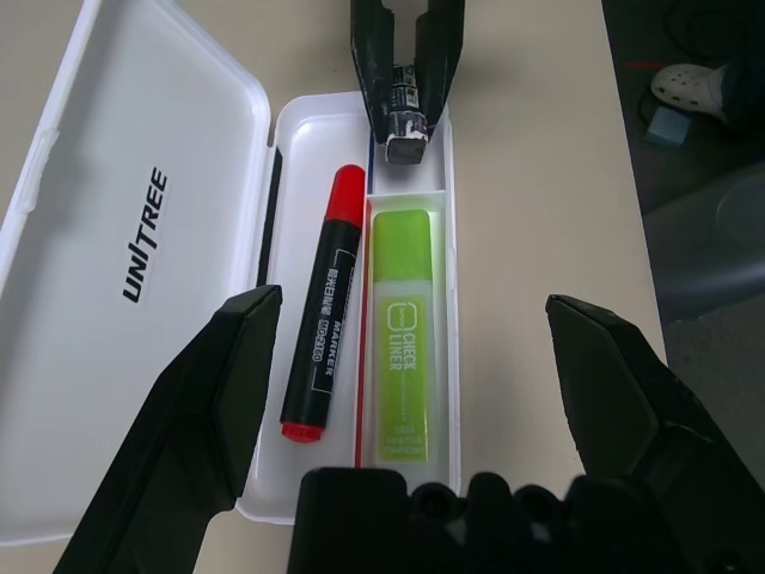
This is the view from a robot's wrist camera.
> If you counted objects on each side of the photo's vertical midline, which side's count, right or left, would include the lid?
left
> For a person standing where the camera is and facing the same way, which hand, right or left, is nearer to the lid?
left
